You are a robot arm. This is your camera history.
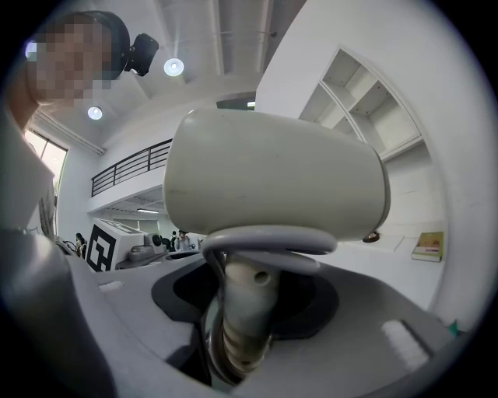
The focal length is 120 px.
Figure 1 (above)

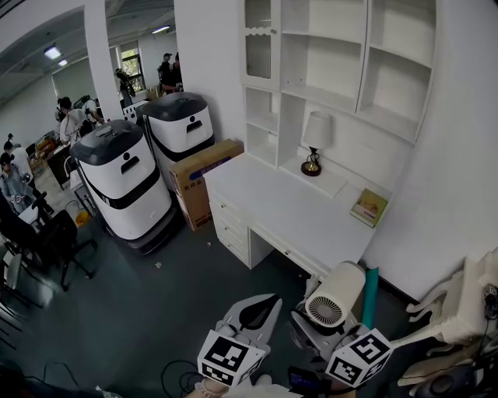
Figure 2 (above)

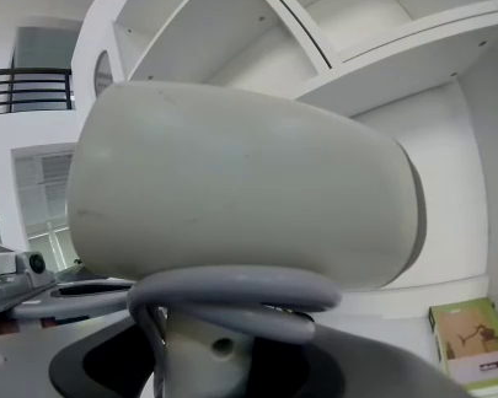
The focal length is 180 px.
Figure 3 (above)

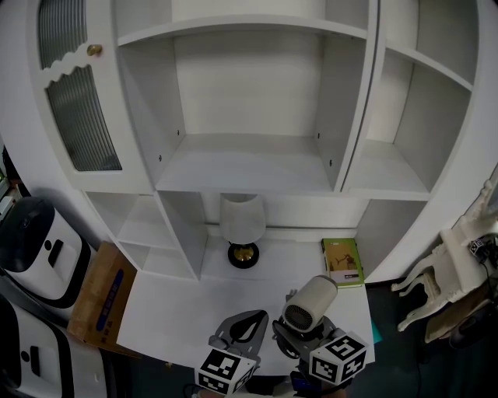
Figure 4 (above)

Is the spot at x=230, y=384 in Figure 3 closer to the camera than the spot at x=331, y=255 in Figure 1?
yes
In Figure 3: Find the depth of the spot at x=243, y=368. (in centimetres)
5.9 centimeters
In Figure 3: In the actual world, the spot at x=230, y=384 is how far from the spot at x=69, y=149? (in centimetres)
244.8 centimeters
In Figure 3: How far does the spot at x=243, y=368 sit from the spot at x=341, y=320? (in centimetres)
52.3 centimeters
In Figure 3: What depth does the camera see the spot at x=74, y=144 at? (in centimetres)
140.3 centimeters
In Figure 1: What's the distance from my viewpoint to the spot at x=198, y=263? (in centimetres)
6.7 centimeters
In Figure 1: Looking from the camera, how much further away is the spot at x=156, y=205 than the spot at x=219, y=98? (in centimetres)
107.2 centimeters
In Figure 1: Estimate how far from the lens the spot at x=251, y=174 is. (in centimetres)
5.1 centimeters
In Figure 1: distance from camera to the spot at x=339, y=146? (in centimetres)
5.5 centimeters
